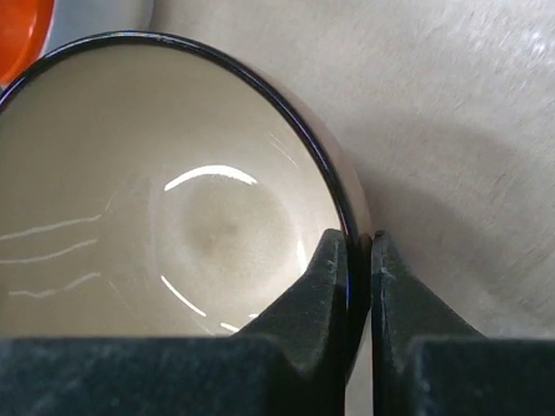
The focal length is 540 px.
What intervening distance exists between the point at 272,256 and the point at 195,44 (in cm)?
8.0

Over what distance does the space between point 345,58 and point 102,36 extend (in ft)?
0.331

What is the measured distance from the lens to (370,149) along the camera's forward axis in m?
0.211

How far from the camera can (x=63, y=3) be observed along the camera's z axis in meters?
0.260

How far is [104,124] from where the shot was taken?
17.8 cm

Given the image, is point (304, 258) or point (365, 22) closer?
point (304, 258)

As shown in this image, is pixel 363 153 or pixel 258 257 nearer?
pixel 258 257

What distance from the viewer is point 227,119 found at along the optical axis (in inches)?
6.71

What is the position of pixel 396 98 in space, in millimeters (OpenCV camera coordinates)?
(46, -42, 200)

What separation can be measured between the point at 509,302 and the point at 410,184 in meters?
0.056

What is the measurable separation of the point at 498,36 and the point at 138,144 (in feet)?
0.407

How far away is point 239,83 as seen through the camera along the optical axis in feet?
0.502

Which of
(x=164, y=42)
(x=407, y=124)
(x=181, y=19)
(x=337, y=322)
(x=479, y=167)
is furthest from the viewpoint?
(x=181, y=19)

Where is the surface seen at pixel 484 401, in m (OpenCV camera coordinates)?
(0.012, 0.012, 0.031)

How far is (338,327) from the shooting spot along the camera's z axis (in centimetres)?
8.2

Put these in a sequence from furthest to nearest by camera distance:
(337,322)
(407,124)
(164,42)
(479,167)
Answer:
(407,124)
(479,167)
(164,42)
(337,322)

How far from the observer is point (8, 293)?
187mm

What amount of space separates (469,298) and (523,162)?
0.170 feet

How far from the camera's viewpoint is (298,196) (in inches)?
6.88

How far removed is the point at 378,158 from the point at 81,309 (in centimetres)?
11.8

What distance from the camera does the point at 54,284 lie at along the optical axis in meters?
0.192

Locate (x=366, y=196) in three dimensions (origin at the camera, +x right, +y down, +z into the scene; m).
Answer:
(0.036, -0.005, 0.214)

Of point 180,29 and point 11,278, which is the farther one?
point 180,29
